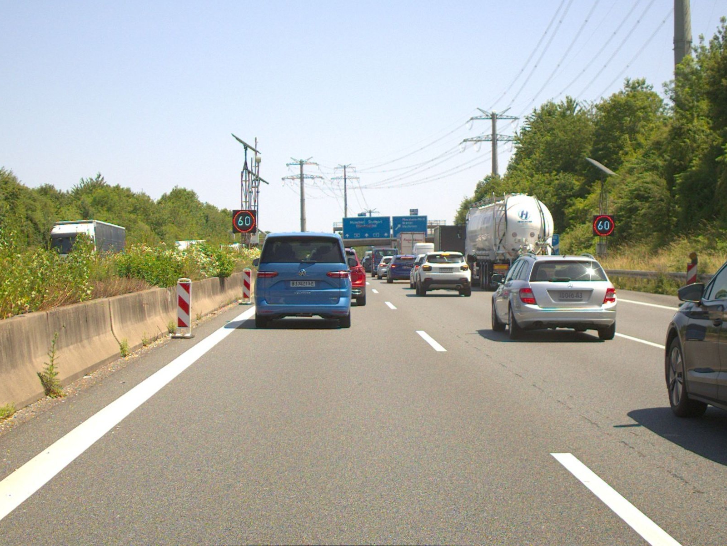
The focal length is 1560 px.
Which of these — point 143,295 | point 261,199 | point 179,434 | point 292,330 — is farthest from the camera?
point 261,199

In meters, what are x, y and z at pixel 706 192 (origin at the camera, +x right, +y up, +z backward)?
(16.72, 3.90, -76.23)

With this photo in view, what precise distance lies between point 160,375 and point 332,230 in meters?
12.0

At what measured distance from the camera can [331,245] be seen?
1177 inches

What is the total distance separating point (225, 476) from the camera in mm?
10350

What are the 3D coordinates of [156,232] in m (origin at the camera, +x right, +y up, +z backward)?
(-4.61, 0.89, -34.62)

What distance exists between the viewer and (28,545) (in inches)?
311

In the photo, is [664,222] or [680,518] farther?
[664,222]

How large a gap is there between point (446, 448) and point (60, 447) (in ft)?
9.59

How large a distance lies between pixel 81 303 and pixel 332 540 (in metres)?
11.4

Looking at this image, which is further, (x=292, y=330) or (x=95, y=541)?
(x=292, y=330)

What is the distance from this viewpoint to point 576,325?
25861 millimetres

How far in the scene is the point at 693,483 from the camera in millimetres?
10155

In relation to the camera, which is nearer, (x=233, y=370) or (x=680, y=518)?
(x=680, y=518)

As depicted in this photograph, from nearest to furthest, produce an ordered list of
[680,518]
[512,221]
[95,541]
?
[95,541] < [680,518] < [512,221]

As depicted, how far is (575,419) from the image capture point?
551 inches

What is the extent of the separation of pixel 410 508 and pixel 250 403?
20.6 ft

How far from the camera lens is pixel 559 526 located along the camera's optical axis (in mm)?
8544

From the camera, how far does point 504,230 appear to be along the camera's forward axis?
6160cm

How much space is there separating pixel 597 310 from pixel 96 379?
1016cm

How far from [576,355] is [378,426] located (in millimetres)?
9673

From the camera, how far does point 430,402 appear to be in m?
15.8

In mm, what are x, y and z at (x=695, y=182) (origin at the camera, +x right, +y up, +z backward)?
(16173, 4388, -76187)
